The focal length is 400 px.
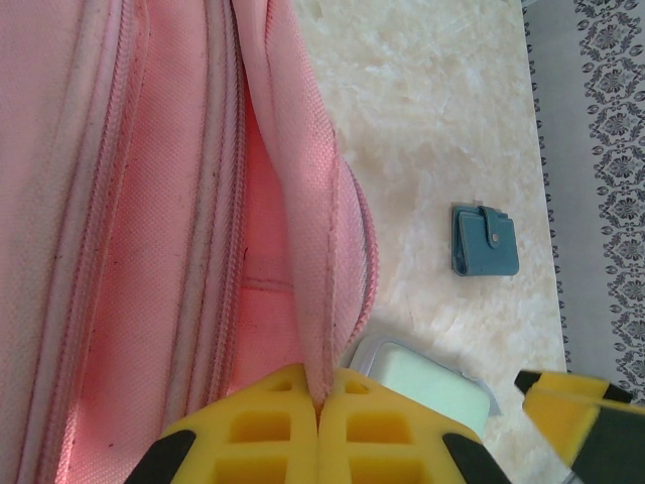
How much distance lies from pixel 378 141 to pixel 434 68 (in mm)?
131

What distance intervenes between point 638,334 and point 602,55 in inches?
15.87

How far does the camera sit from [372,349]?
0.365 metres

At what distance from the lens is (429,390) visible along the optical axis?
0.355 meters

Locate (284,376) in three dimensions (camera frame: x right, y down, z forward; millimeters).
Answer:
(-7, 28, 84)

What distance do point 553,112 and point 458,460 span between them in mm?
697

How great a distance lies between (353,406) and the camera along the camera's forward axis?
0.072 metres

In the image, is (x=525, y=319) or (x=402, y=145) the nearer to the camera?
(x=402, y=145)

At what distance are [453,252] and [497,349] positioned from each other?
0.148m

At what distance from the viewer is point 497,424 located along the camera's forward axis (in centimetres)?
48.4

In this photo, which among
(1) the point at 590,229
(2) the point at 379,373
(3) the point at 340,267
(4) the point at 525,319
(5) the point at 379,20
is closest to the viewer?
(3) the point at 340,267

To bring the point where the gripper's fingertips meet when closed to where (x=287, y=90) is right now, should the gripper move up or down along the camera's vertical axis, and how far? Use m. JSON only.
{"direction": "up", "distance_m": 0.070}

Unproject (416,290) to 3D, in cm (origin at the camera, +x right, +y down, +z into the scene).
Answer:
(10.4, 4.7, 40.8)

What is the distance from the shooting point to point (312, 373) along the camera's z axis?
0.257ft

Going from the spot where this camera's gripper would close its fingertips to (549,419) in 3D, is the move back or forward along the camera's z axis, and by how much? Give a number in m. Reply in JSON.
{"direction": "forward", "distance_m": 0.122}

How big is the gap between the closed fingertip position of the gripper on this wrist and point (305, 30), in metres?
0.331

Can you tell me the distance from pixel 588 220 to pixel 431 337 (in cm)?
37.0

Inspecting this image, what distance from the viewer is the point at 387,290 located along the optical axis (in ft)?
1.263

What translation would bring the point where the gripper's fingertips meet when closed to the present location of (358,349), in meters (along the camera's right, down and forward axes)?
(0.037, 0.059, 0.264)

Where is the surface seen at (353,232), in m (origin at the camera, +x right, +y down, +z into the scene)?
(0.008, -0.003, 0.084)

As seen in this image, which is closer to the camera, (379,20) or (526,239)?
(379,20)

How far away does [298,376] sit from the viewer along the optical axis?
0.279ft

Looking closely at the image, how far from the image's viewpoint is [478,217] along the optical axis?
0.451 metres

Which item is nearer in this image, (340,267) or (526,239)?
(340,267)

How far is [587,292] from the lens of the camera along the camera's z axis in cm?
61.8

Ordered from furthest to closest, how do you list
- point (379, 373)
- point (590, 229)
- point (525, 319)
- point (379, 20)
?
point (590, 229), point (525, 319), point (379, 20), point (379, 373)

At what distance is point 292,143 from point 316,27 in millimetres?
311
